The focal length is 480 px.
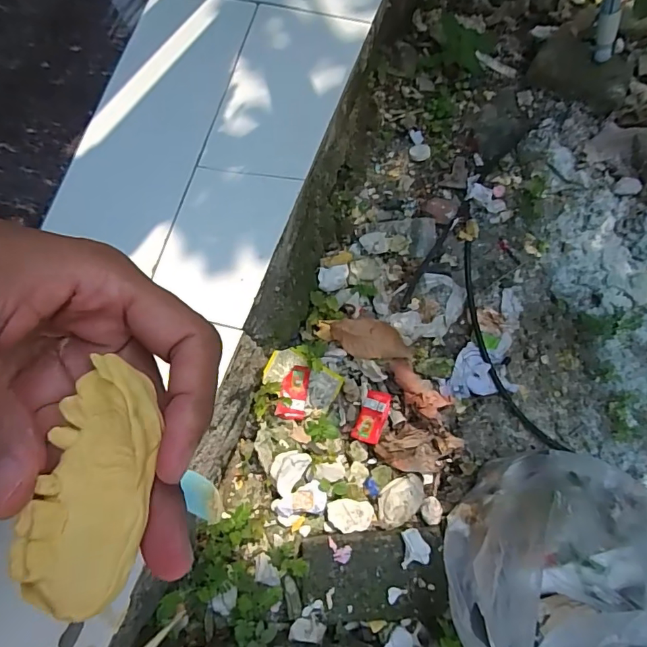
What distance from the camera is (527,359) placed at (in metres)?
0.64

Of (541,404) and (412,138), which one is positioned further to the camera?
(412,138)

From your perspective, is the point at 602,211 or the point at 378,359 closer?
the point at 378,359

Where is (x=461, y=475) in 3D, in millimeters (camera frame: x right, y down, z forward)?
(169, 185, 578)

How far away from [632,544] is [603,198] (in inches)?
19.08

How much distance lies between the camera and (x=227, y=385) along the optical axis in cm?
46.6

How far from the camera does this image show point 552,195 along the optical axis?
2.310 feet

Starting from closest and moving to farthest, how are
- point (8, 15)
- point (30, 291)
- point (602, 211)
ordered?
point (30, 291)
point (8, 15)
point (602, 211)

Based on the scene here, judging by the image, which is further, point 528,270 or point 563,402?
point 528,270

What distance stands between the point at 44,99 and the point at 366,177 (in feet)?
1.36

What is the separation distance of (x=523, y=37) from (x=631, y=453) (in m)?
0.67

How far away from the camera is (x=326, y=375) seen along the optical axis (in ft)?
1.98

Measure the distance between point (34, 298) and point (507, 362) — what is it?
0.58m

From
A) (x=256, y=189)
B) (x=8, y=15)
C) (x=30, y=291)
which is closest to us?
(x=30, y=291)

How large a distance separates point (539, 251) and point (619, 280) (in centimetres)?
12.3

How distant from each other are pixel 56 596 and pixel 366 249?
1.956 feet

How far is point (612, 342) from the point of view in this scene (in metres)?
0.64

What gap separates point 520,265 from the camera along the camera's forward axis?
2.245ft

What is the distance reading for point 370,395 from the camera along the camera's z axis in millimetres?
590

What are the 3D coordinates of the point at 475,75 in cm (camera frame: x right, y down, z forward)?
(24.7, -40.3, 77.9)

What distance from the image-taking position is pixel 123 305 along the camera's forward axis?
153 mm

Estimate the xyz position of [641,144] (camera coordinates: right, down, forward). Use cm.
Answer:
(46.9, -26.5, 70.2)

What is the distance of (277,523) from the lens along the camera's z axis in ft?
1.76
